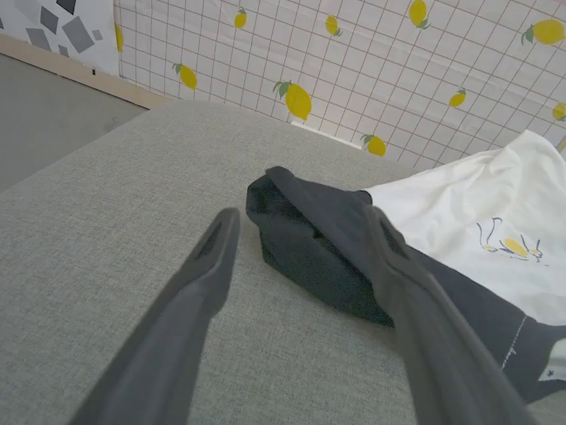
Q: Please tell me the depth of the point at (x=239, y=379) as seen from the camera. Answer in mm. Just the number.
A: 173
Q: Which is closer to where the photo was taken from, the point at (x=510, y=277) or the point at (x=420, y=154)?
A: point at (x=510, y=277)
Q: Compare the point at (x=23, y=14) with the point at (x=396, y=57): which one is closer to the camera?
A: point at (x=396, y=57)
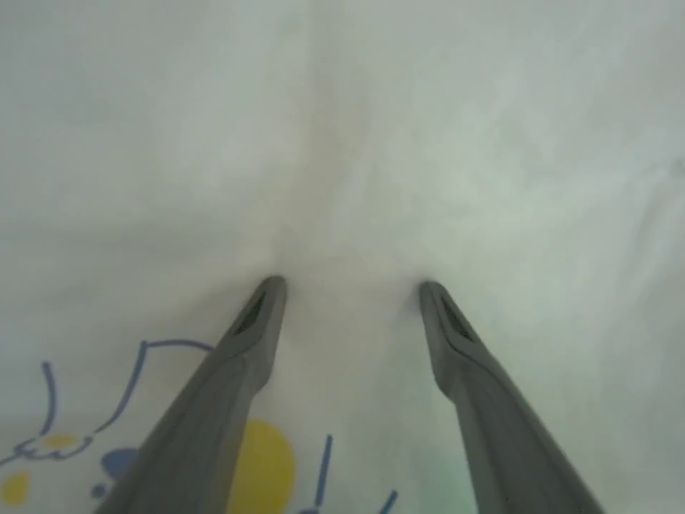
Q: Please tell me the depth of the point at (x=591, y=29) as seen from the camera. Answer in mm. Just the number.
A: 104
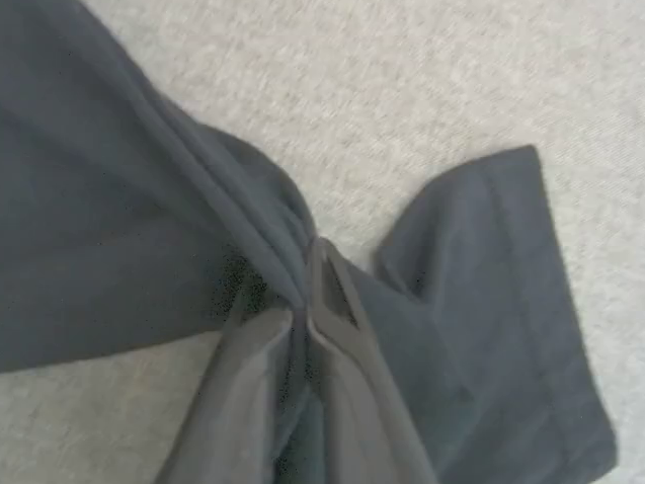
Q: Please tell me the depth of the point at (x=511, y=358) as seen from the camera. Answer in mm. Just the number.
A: 155
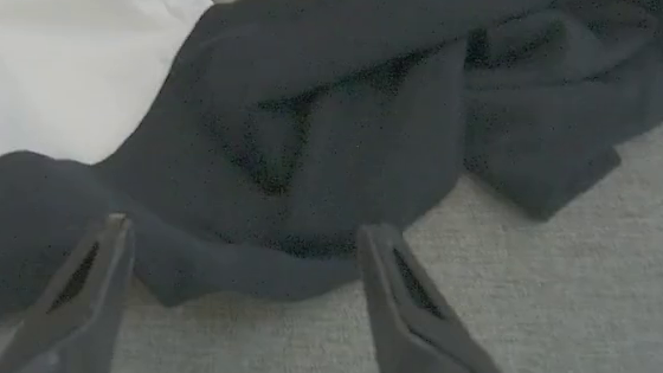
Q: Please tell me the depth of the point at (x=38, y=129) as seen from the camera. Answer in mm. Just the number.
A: 203
